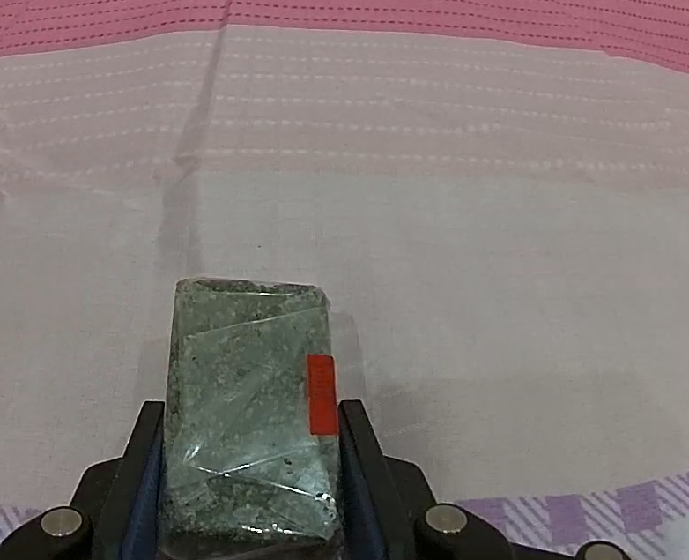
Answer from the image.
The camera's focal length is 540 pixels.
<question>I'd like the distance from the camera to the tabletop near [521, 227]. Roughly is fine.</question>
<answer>18cm</answer>
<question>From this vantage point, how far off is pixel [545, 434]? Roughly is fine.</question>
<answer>13cm</answer>
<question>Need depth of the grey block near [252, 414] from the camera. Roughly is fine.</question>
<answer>10cm</answer>
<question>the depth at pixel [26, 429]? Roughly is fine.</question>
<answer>12cm</answer>
